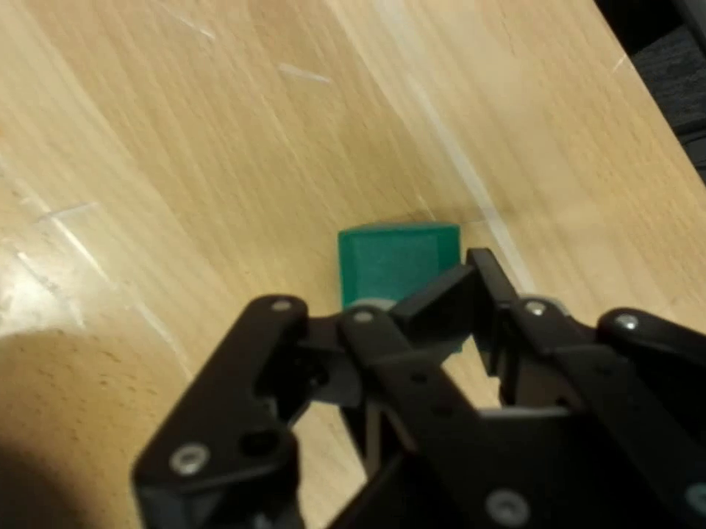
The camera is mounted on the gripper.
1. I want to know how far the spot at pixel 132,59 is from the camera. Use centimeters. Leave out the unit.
19.4
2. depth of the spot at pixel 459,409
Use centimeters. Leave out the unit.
8.5
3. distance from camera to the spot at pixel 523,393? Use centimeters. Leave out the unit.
11.8
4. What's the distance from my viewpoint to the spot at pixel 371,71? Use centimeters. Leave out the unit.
18.8
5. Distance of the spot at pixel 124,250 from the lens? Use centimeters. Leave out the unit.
20.4
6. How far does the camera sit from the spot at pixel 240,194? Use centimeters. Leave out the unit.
19.7
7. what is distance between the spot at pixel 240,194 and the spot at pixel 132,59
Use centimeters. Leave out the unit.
5.9
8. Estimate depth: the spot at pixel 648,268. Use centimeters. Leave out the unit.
18.9
